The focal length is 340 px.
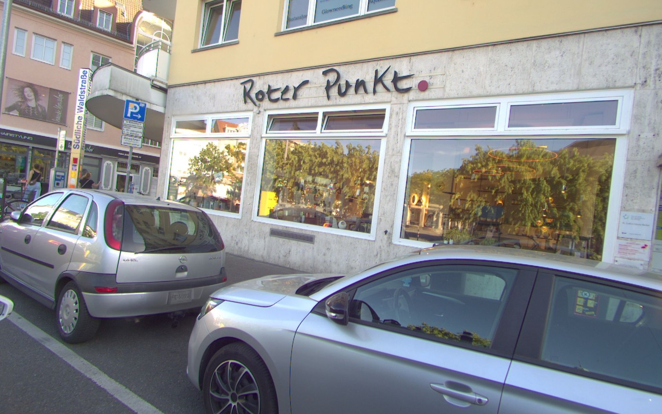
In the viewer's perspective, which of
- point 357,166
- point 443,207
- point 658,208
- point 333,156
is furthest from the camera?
point 333,156

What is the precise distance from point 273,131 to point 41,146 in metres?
22.1

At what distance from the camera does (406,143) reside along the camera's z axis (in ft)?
21.0

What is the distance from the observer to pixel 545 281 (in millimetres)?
1615

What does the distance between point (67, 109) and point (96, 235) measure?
25542 mm

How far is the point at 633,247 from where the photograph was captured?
4.68 metres

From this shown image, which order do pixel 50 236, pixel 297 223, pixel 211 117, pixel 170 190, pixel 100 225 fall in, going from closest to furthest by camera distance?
pixel 100 225, pixel 50 236, pixel 297 223, pixel 211 117, pixel 170 190

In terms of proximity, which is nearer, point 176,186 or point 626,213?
point 626,213

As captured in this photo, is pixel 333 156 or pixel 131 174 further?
pixel 131 174

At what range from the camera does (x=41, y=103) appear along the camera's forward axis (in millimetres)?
21634

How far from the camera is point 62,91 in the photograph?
72.9ft

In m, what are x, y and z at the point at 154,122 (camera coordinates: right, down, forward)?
(-6.18, -3.11, 11.79)

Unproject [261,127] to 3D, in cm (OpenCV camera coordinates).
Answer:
(-172, -208, 824)

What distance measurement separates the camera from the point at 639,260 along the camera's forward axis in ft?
15.2

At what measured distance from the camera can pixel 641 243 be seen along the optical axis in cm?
464

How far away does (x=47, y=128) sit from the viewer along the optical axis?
2191cm

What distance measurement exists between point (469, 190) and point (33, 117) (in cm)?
2694

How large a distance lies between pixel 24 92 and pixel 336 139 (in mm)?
24422

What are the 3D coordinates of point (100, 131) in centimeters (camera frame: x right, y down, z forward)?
(-1611, -563, 2365)

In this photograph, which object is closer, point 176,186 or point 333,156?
point 176,186

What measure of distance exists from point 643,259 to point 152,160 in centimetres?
2800

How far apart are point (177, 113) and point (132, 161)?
59.6 ft

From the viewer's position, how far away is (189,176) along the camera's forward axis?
35.4ft
